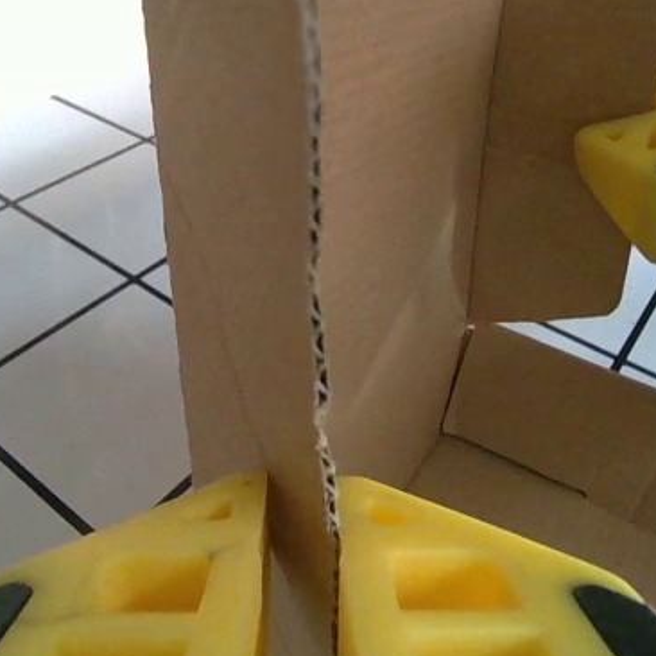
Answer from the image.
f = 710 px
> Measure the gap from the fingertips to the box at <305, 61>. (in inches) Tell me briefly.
The box at <305, 61> sits 2.4in from the gripper's fingertips.
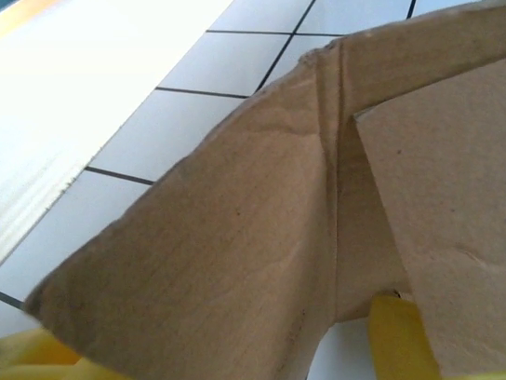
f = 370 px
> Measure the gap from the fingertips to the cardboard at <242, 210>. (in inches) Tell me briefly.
The cardboard at <242, 210> sits 1.6in from the gripper's fingertips.
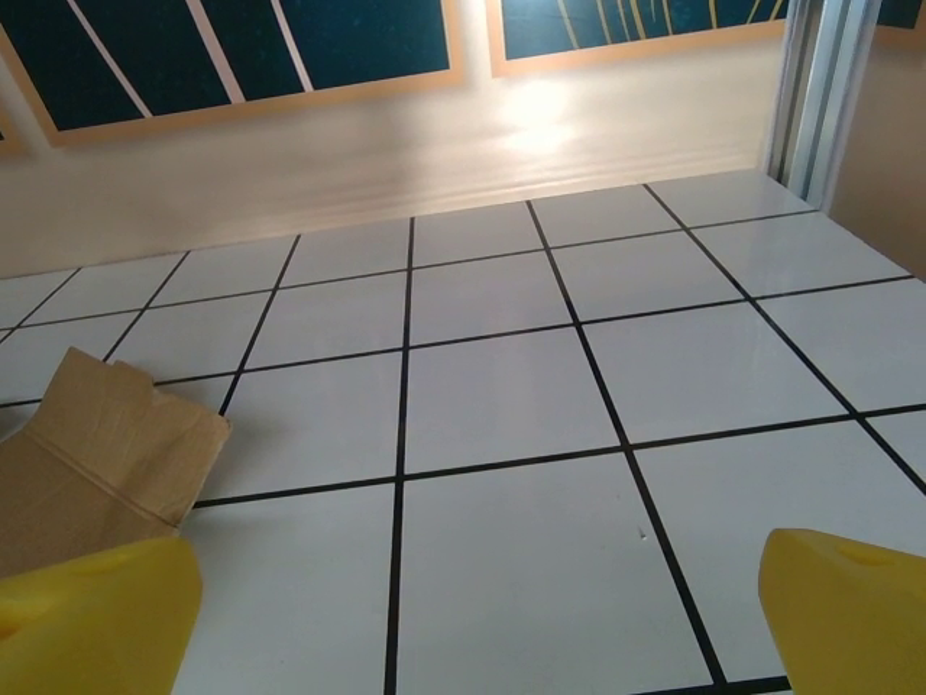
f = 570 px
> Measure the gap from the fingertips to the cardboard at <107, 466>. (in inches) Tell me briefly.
The cardboard at <107, 466> sits 9.8in from the gripper's fingertips.
